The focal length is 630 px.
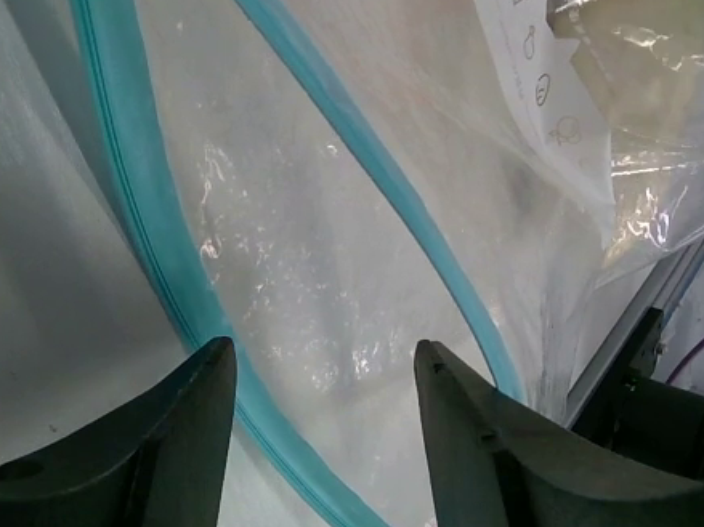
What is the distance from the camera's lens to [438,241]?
0.763ft

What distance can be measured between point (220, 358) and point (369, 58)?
3.88 inches

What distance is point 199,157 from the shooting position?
143 millimetres

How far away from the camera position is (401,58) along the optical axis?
19.1 cm

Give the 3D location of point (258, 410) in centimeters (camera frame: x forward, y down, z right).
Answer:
(17.7, 4.2, -2.7)

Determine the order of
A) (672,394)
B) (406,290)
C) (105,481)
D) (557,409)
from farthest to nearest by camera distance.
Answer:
(672,394) → (557,409) → (406,290) → (105,481)

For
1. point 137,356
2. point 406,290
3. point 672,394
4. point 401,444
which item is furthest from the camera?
point 672,394

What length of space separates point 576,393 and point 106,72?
38.0cm

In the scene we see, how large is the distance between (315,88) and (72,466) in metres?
0.119

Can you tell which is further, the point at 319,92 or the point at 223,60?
the point at 319,92

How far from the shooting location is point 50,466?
7.3 cm

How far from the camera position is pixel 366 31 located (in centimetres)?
17.7

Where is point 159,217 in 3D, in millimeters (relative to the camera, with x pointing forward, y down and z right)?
(138, -10, -43)

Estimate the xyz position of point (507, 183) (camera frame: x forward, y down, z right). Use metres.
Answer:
(0.265, -0.034, 0.065)

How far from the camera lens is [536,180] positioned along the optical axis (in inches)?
11.34

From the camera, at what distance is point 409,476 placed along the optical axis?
10.17 inches

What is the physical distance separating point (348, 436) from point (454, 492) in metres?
0.115

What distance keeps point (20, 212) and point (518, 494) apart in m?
0.099

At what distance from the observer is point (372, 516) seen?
236 millimetres

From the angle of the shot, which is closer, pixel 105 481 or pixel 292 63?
pixel 105 481

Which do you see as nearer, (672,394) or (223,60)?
(223,60)

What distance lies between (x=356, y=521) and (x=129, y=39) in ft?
0.586

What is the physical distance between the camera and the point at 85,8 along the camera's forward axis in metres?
0.116
